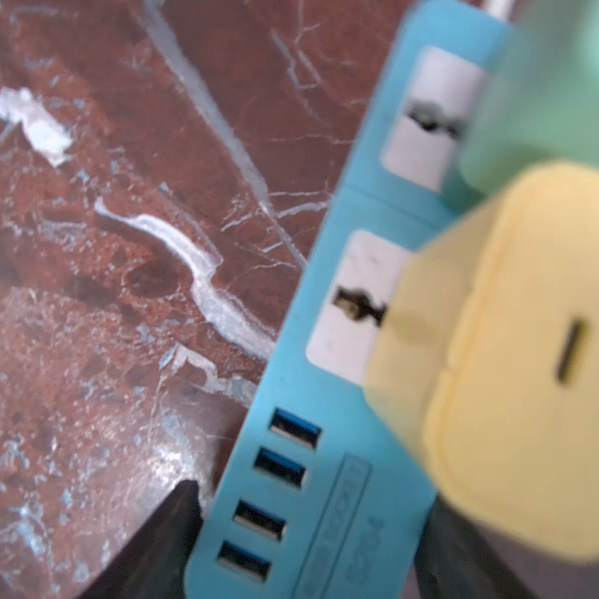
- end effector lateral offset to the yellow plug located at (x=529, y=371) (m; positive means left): -0.03
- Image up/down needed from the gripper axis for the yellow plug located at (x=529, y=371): up
